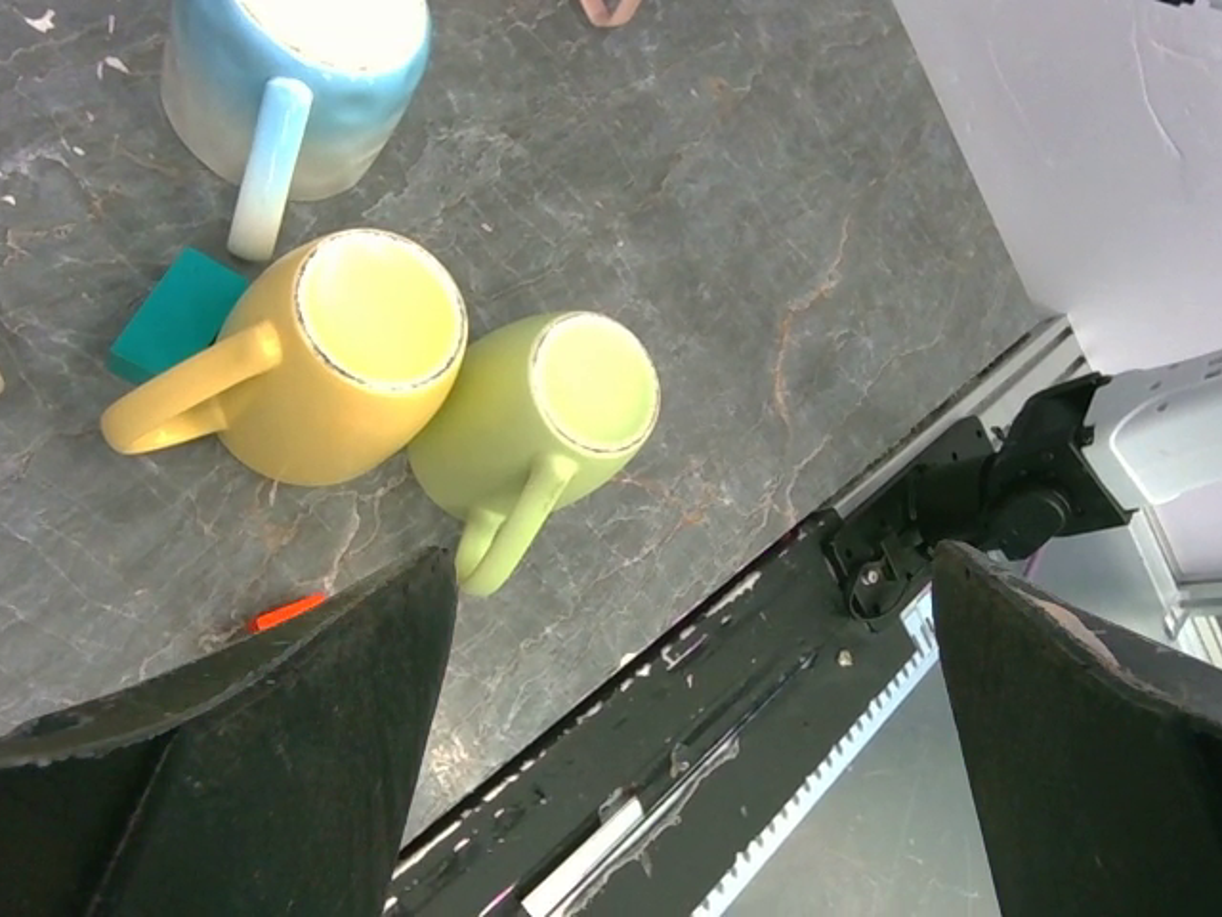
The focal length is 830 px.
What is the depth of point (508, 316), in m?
0.411
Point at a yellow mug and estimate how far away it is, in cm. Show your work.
Pixel: (319, 383)
Opposite edges: (235, 309), (373, 466)
Apparent size = √((373 - 235)² + (466 - 309)²) = 209 px
Physical size ≈ 7.1 cm
Distance = focal length × physical size / apparent size = 830 × 7.1 / 209 = 28.2 cm
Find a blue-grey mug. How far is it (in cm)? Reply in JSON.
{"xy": [291, 77], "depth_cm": 28.4}
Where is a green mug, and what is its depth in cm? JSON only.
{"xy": [537, 428], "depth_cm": 29.9}
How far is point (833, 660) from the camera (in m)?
0.491
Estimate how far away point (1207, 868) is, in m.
0.069
